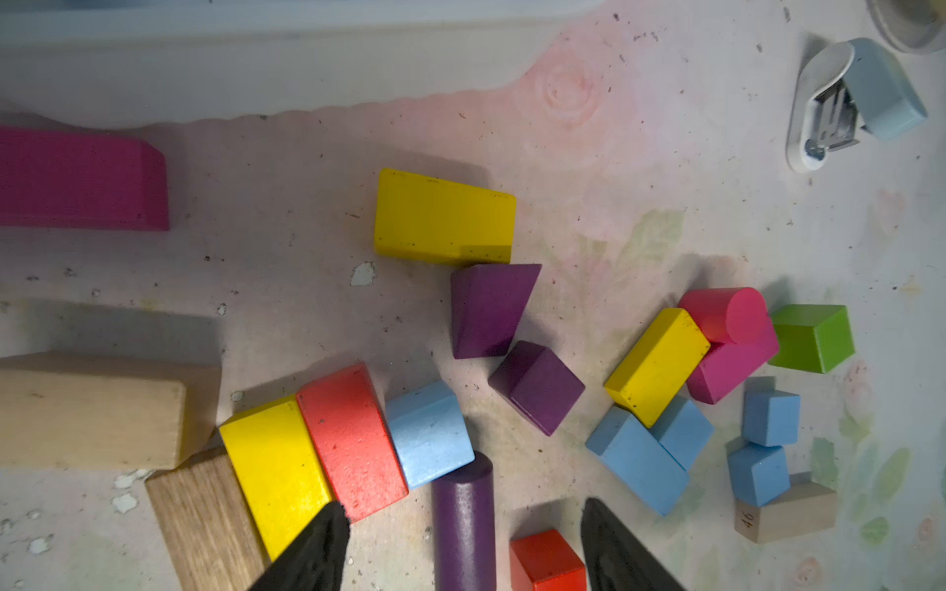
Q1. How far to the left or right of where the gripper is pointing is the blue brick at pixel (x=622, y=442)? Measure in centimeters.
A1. The horizontal offset in the image from the tool tip to the blue brick at pixel (x=622, y=442) is 9 centimeters to the right.

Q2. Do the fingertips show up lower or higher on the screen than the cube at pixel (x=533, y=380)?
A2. The fingertips are lower in the frame.

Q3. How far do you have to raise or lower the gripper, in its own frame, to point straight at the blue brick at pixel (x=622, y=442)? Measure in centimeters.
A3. The TCP, moving up or down in the tool frame to center on the blue brick at pixel (x=622, y=442), needs to go 5 centimeters down.

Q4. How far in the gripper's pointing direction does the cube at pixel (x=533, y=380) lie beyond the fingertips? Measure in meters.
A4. In the pointing direction, the distance still to close between the jaws and the cube at pixel (x=533, y=380) is 0.06 meters.

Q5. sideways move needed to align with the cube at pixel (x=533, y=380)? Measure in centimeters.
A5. Relative to the jaws, the side-to-side position of the cube at pixel (x=533, y=380) is 3 centimeters to the right.

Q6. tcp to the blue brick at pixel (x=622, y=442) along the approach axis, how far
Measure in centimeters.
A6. The axial distance from the jaws to the blue brick at pixel (x=622, y=442) is 7 centimeters.

